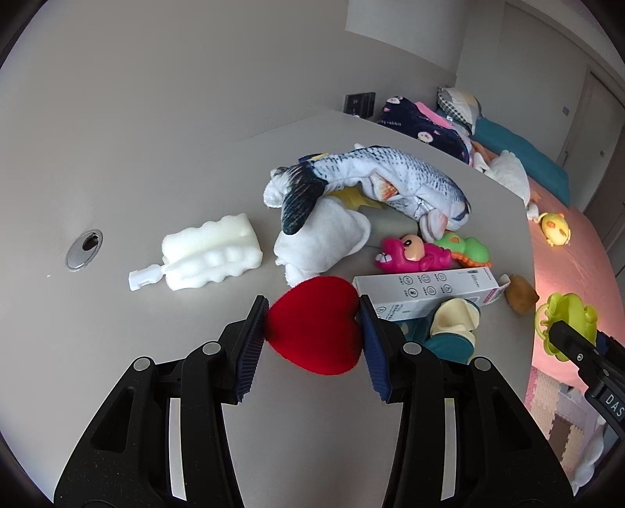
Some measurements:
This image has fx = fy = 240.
Checking: how far is the counter at pixel (x=117, y=313) from my camera right now (cm)? Answer: 15.2
Please determine whether the surface at (x=204, y=244) is closer to the camera than the surface at (x=358, y=258). Answer yes or no. Answer: yes
The surface at (x=445, y=142) to the surface at (x=433, y=200), how far (cm)? Answer: 52.2
Locate the red heart and estimate the distance from the camera (cm). Answer: (x=315, y=326), 10.1 cm
